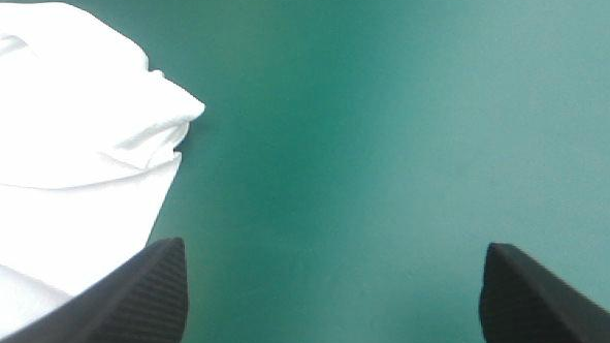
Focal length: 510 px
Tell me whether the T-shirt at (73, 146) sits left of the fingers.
yep
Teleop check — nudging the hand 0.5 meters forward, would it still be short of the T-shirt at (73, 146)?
nope
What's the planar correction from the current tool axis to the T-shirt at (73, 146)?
left by 0.204 meters, down by 0.073 meters
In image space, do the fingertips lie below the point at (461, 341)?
nope
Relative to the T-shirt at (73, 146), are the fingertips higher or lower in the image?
lower
